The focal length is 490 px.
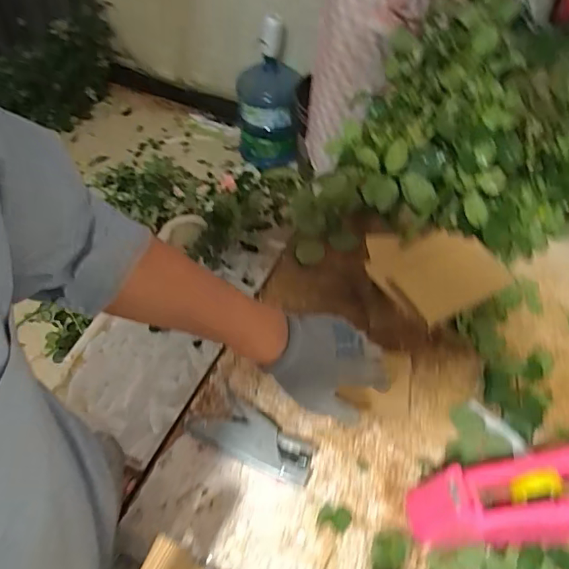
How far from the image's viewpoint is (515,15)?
84.1 centimetres

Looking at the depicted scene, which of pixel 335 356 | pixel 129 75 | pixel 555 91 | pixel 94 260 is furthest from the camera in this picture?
pixel 129 75

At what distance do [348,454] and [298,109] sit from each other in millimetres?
1422

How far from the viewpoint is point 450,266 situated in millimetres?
635

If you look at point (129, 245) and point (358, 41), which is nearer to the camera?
point (129, 245)

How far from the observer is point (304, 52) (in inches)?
64.17

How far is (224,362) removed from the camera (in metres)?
0.67

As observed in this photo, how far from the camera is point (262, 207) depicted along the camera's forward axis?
6.136 ft

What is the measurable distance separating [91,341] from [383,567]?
2.956 ft

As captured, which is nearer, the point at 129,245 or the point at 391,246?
the point at 129,245

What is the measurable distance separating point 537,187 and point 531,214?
0.173 ft

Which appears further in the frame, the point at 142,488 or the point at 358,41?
the point at 358,41

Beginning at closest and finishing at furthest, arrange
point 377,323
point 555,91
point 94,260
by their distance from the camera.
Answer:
point 94,260
point 377,323
point 555,91

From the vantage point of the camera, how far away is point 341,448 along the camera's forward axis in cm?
60.8

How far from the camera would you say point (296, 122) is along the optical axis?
69.72 inches

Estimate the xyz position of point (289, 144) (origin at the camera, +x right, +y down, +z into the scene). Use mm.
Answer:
(19, -520, 1814)

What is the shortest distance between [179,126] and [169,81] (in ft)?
0.62

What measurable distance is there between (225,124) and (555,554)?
1946 millimetres

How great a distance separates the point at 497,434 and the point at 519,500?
107 mm

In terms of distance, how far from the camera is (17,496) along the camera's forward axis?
0.853 ft

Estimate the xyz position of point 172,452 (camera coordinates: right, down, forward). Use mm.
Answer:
(-136, 205, 594)

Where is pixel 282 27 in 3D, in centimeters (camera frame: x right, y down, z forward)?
(-0.5, -83.1, 158.0)

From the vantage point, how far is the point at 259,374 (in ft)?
2.16
